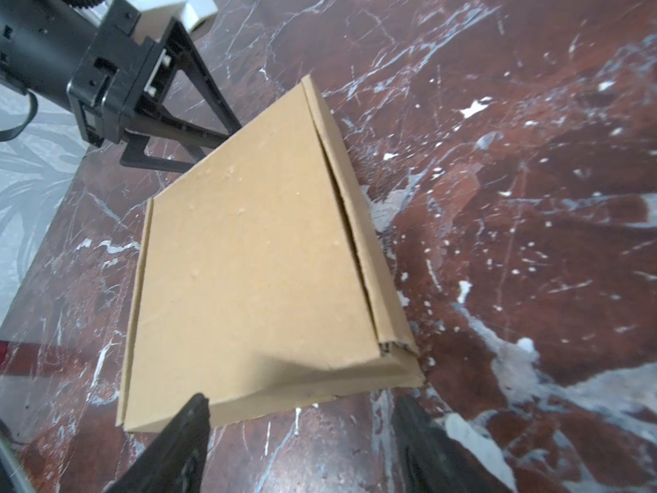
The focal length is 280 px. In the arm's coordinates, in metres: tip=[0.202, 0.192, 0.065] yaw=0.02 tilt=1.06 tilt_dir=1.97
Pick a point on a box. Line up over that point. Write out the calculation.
Box: pixel (267, 319)
Spot straight below the gripper: (358, 405)
Error right in the picture ≈ -0.016 m
Error up in the picture ≈ 0.031 m
Picture right, in the arm's axes = (cos(yaw), sin(yaw)) = (cos(0.02), sin(0.02)) = (1.000, 0.020)
Picture up, in the arm's axes = (-sin(yaw), cos(yaw)) = (-0.020, 1.000)
Move = error right × picture right + error up × picture up = -0.016 × (1.000, 0.020) + 0.031 × (-0.020, 1.000) = (-0.017, 0.031) m
Goal = tip + move = (0.202, 0.192) + (-0.017, 0.031) = (0.185, 0.223) m
Distance to move = √((-0.017)² + 0.031²) = 0.035 m
Lined up already (within 0.02 m)? 0.035 ≥ 0.02, so no
